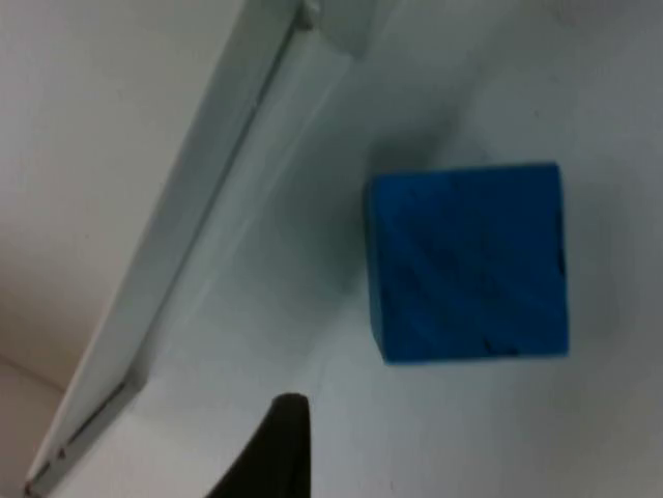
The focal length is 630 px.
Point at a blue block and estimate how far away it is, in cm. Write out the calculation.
Location: (466, 243)
Endpoints: (461, 170), (471, 358)
Size in pixels = √((471 - 461)² + (358 - 170)²) = 188 px
Physical size ≈ 4.9 cm
Depth = focal length · physical size / size in pixels = 630 · 4.9 / 188 = 16.4 cm
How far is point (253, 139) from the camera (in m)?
0.215
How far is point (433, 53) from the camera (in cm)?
21.5
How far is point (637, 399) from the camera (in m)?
0.223
